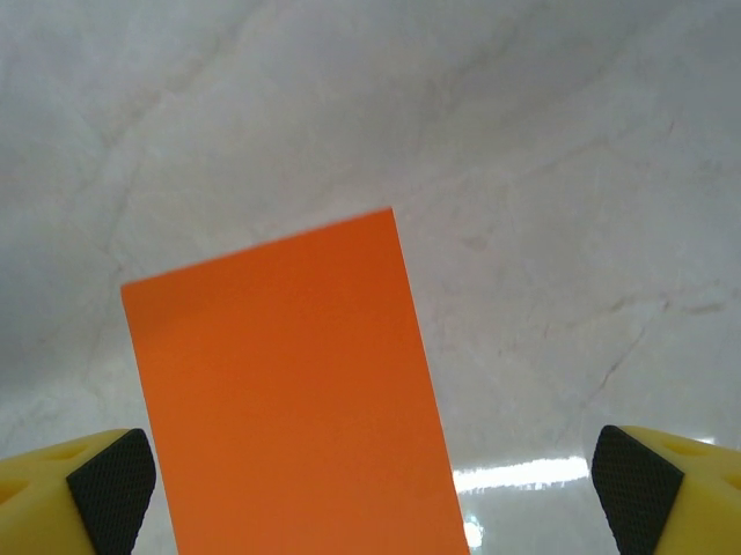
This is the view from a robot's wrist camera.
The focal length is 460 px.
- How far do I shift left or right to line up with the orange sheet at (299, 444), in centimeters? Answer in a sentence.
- The left/right gap between the gripper fingers and the orange sheet at (299, 444) measures 3.8 cm left.
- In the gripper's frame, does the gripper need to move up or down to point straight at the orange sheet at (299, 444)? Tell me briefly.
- Move down.
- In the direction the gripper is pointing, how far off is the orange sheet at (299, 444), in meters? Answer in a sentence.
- The forward offset of the orange sheet at (299, 444) from the gripper's fingertips along the approach axis is 0.116 m.
